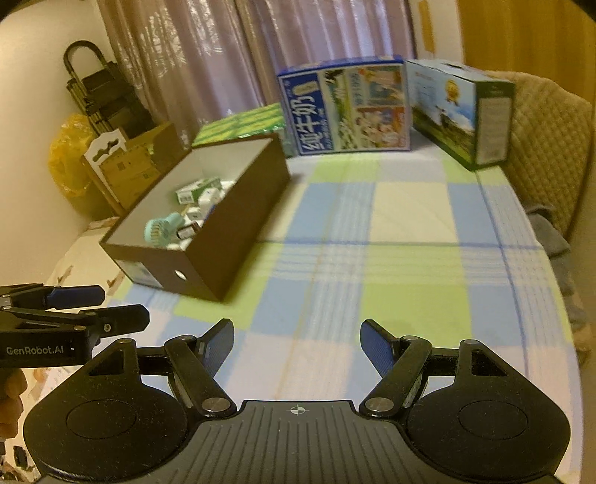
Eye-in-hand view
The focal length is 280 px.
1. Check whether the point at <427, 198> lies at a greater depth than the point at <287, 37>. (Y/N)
N.
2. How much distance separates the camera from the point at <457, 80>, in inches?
About 15.7in.
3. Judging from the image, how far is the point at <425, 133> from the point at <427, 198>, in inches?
About 11.0in.
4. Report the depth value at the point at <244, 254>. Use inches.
About 18.4in.
